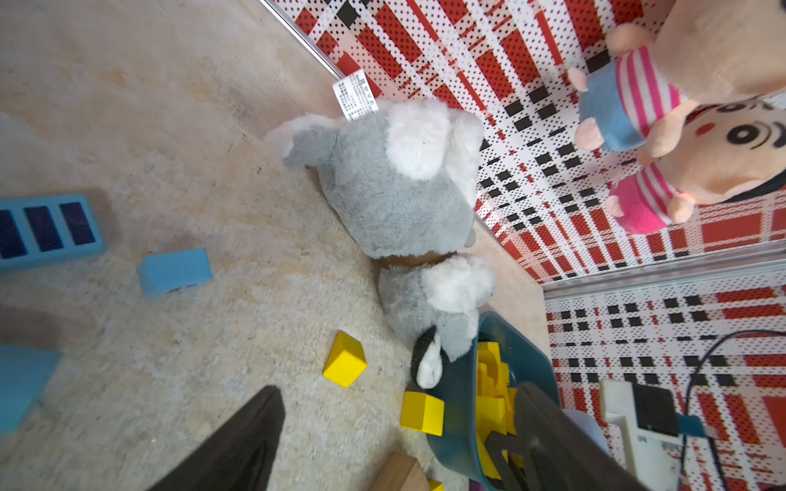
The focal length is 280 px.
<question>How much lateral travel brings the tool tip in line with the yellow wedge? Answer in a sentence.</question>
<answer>The left/right displacement of the yellow wedge relative to the tool tip is 4 cm to the left.</answer>
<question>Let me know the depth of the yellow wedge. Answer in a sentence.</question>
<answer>The yellow wedge sits 23 cm from the camera.</answer>
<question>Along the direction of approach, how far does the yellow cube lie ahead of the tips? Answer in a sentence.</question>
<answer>The fingertips would draw even with the yellow cube after a forward move of 10 cm.</answer>
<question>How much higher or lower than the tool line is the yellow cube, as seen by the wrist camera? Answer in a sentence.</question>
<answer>The TCP, moving up or down in the tool frame to center on the yellow cube, needs to go 17 cm down.</answer>
